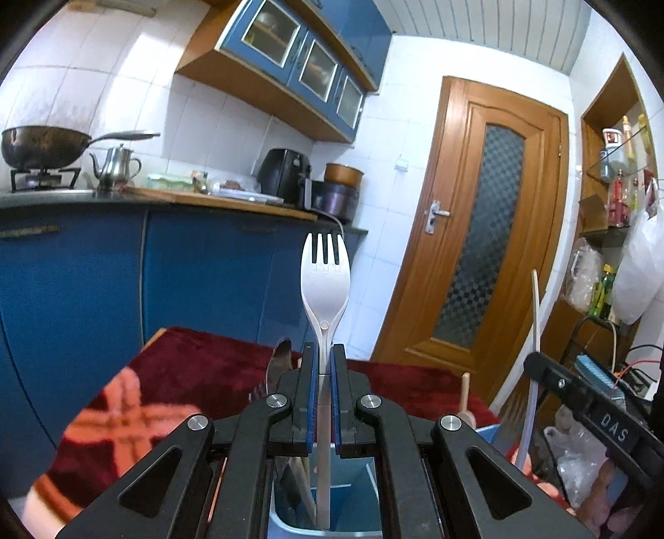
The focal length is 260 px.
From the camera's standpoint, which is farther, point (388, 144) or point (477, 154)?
point (388, 144)

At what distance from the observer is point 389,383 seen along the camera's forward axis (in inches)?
15.14

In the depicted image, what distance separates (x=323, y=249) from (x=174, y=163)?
1060 mm

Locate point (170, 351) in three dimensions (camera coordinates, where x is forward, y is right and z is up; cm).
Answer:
(30.7, -22.1, -9.7)

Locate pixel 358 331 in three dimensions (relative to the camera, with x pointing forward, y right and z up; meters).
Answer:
(1.620, 0.207, -0.304)

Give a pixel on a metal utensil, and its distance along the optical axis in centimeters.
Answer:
[276, 365], 11.9 centimeters

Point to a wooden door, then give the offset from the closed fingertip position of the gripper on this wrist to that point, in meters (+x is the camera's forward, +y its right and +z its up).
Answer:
[477,228], offset (1.028, 0.793, 0.327)

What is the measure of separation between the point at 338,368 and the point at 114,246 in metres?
0.54

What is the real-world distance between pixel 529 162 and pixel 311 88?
121.1 centimetres

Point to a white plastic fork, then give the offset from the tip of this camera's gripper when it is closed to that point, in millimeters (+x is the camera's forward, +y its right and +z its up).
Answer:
(326,274), offset (4, 0, 40)

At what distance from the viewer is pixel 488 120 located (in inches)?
39.43

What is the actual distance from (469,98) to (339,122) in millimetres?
795

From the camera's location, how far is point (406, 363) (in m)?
1.40

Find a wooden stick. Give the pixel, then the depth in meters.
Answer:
(464, 394), 0.148 meters

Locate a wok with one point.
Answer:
(41,145)

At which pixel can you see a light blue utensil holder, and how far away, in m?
(365,489), 0.131 m

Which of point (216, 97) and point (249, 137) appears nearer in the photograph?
point (216, 97)

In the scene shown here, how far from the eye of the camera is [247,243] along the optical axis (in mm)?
747

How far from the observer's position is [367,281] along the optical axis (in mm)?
1550

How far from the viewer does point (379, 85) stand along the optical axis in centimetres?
129.3

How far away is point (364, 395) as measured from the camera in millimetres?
81

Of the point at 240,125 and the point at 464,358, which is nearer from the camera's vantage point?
the point at 240,125

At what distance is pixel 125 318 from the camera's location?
17.93 inches
